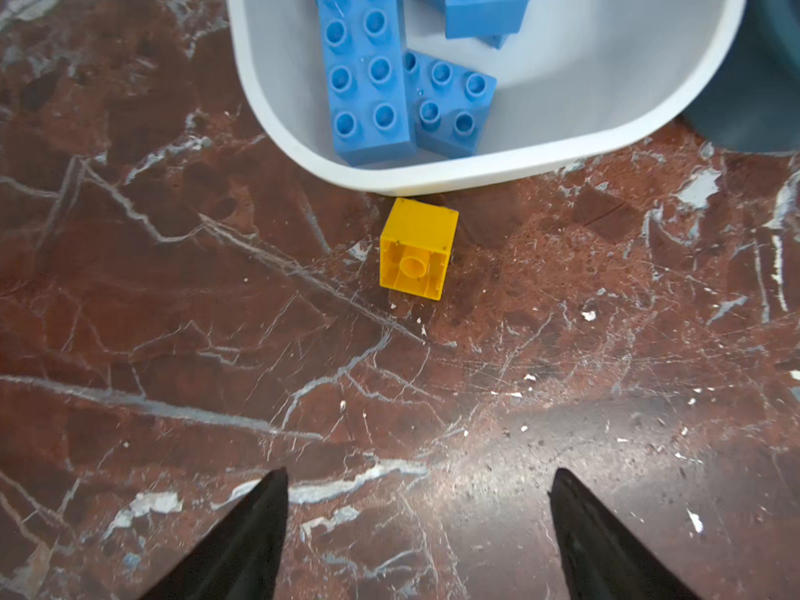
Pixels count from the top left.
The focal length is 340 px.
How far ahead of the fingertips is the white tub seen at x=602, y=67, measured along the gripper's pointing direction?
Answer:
In the pointing direction, the distance still to close between the jaws and the white tub is 124 millimeters.
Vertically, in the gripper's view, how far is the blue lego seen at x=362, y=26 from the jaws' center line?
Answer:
Looking through the wrist camera, the vertical separation between the gripper's forward line and the blue lego seen at x=362, y=26 is 117 millimeters up.
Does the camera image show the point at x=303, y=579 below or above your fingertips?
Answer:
In the camera image, the point at x=303, y=579 is below the fingertips.
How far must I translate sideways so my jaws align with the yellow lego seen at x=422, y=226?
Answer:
The lateral offset of the yellow lego seen at x=422, y=226 from the gripper fingertips is 2 millimeters to the right.
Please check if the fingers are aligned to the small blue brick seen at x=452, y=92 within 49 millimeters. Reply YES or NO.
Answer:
NO
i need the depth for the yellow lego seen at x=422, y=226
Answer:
The yellow lego seen at x=422, y=226 has a depth from the camera of 154 millimeters.
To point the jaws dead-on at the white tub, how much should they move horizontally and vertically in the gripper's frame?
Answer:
The horizontal and vertical correction to target the white tub is 87 millimeters to the right and 107 millimeters up.
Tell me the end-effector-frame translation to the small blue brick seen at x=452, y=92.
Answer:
In the gripper frame, the offset from the fingertips to the small blue brick seen at x=452, y=92 is 16 millimeters to the right, 97 millimeters up and 111 millimeters forward.
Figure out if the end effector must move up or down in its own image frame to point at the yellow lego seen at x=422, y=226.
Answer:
Aiming the end effector at the yellow lego seen at x=422, y=226 requires, in the camera image, a move up.
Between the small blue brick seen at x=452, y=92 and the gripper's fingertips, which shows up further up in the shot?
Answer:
In the shot, the small blue brick seen at x=452, y=92 appears further up.
